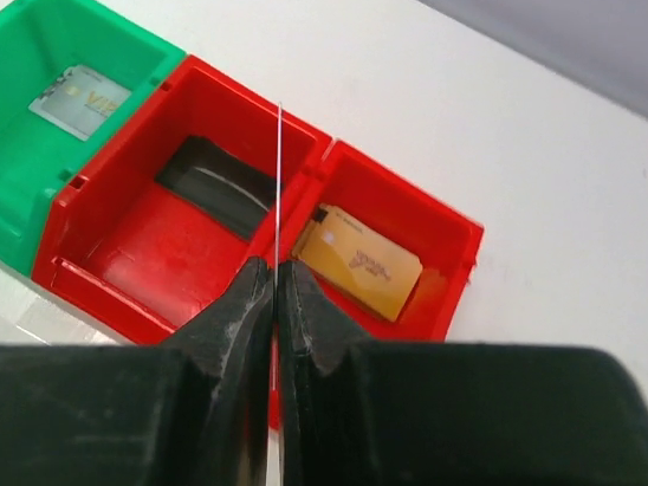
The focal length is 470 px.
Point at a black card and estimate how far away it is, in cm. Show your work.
Position in the image: (211, 180)
Edge pixels: (176, 153), (265, 214)
Size in pixels = sqrt((265 - 176)^2 + (214 - 153)^2) = 108 px
Physical size: about 8.5 cm
Distance = focal length * physical size / size in pixels = 470 * 8.5 / 108 = 37.0 cm
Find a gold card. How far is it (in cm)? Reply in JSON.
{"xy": [361, 263], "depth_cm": 34.5}
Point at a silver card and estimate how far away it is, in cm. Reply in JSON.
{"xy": [82, 102], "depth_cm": 37.1}
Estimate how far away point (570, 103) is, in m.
0.486
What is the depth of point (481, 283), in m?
0.381
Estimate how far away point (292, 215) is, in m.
0.285
